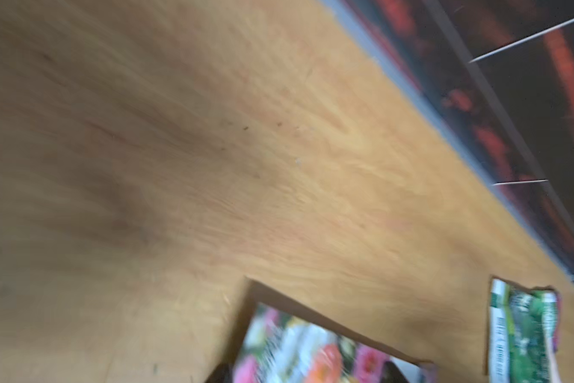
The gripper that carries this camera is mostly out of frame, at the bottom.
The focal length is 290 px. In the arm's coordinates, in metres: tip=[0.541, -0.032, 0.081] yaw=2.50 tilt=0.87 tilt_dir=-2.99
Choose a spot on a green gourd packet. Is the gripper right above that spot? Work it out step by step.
Green gourd packet: at (523, 339)
Spot straight below the gripper: (216, 331)
Gap right in the image ~ 0.434 m
Gap up in the image ~ -0.081 m
Image right, in the arm's axes = (cos(yaw), sin(yaw)) = (cos(2.50), sin(2.50)) = (-0.801, 0.598)
Image up, in the arm's axes = (-sin(yaw), cos(yaw)) = (-0.598, -0.801)
Move = gap right * image right + gap up * image up = 0.434 * (-0.801, 0.598) + (-0.081) * (-0.598, -0.801) = (-0.299, 0.324) m
Target = tip + move = (0.541, -0.032) + (-0.299, 0.324) = (0.242, 0.292) m
Distance to move = sqrt((-0.299)**2 + 0.324**2) = 0.441 m
Lined up (within 0.02 m)? 0.441 >= 0.02, so no
